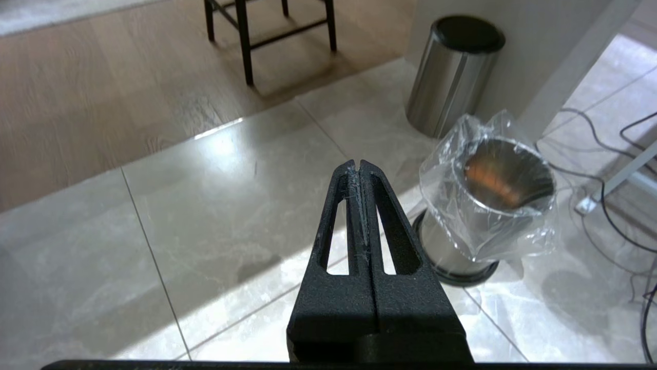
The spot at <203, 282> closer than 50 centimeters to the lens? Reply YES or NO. NO
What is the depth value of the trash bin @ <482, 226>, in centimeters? Depth: 60.8 centimeters.
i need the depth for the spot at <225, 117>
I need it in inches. Looks like 47.1 inches.
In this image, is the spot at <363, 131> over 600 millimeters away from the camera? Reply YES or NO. YES
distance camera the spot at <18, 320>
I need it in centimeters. I'd estimate 76.8 centimeters.
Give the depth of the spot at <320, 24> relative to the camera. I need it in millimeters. Roughly 1368 millimeters.
